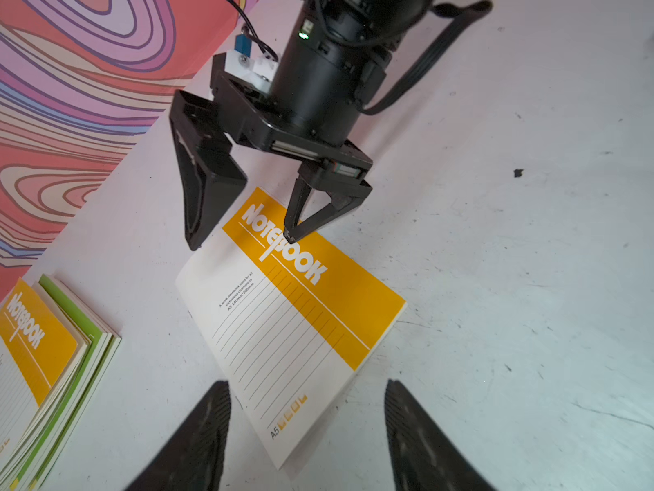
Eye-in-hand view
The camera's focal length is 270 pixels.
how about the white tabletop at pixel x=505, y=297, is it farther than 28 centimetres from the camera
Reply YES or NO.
NO
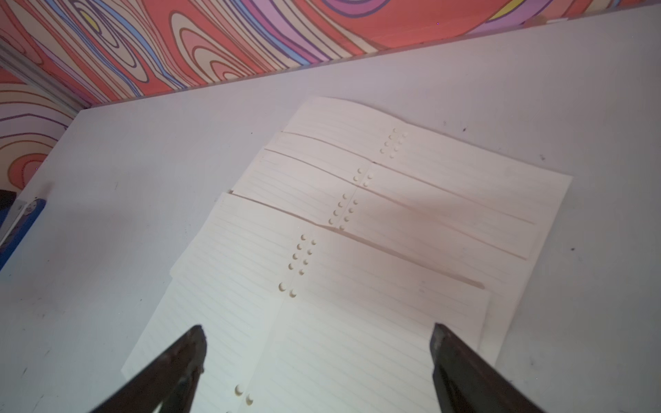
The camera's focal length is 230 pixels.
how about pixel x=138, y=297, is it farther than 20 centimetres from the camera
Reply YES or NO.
YES
